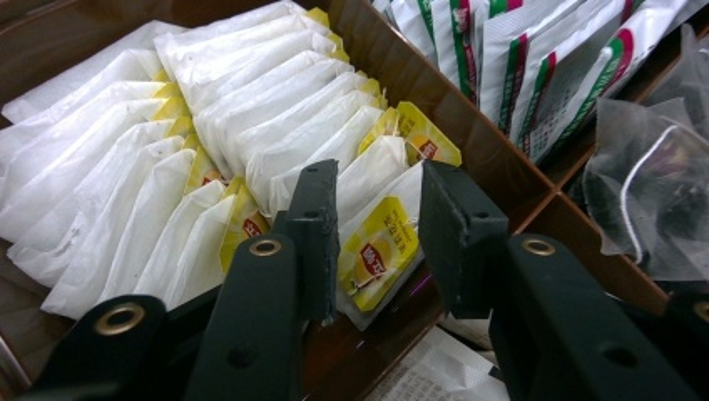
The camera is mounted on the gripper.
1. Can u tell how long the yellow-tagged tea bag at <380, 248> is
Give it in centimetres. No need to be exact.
3 cm
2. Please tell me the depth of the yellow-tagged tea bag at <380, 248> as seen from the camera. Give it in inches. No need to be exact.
4 in
